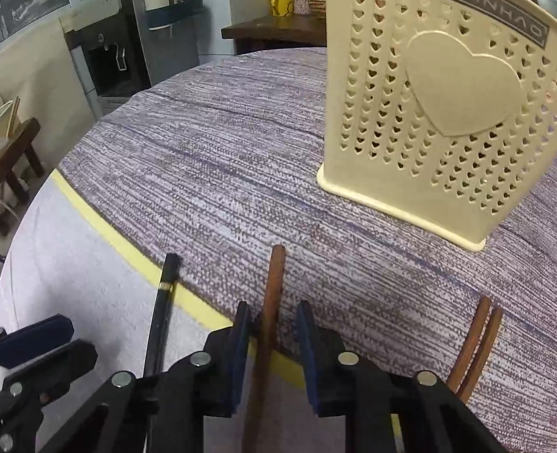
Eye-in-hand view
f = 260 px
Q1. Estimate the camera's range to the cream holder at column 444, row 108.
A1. That's 9.4 centimeters.

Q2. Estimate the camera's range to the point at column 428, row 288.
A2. That's 13.0 centimeters.

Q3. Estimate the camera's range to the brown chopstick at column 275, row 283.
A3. That's 13.1 centimeters.

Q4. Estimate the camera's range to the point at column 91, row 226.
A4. That's 16.4 centimeters.

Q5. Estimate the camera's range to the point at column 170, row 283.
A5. That's 13.3 centimeters.

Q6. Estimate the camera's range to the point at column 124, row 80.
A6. That's 67.0 centimeters.

